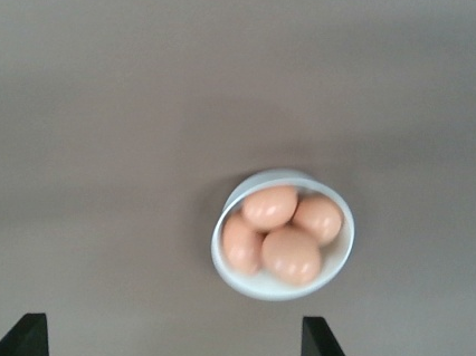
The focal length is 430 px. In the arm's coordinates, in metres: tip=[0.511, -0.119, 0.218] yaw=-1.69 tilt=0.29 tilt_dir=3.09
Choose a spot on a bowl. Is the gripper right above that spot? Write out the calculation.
Bowl: at (260, 286)
Spot straight below the gripper: (186, 133)
Offset right in the image ≈ 0.065 m
Offset up in the image ≈ -0.133 m
Image right, in the arm's axes = (cos(yaw), sin(yaw)) = (cos(-1.69), sin(-1.69)) = (-0.119, -0.993)
Image up, in the arm's axes = (-sin(yaw), cos(yaw)) = (0.993, -0.119)
Move = offset right × image right + offset up × image up = 0.065 × (-0.119, -0.993) + (-0.133) × (0.993, -0.119) = (-0.140, -0.049) m
New position = tip + move = (0.511, -0.119) + (-0.140, -0.049) = (0.371, -0.168) m
Distance to move = √((-0.140)² + (-0.049)²) = 0.148 m
Lined up (within 0.02 m)? 0.148 ≥ 0.02, so no
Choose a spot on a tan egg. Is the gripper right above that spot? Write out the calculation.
Tan egg: at (289, 250)
Spot straight below the gripper: (186, 133)
Offset right in the image ≈ 0.082 m
Offset up in the image ≈ -0.077 m
Image right, in the arm's axes = (cos(yaw), sin(yaw)) = (cos(-1.69), sin(-1.69)) = (-0.119, -0.993)
Image up, in the arm's axes = (-sin(yaw), cos(yaw)) = (0.993, -0.119)
Move = offset right × image right + offset up × image up = 0.082 × (-0.119, -0.993) + (-0.077) × (0.993, -0.119) = (-0.086, -0.072) m
New position = tip + move = (0.511, -0.119) + (-0.086, -0.072) = (0.425, -0.191) m
Distance to move = √((-0.086)² + (-0.072)²) = 0.112 m
Lined up (within 0.02 m)? 0.112 ≥ 0.02, so no
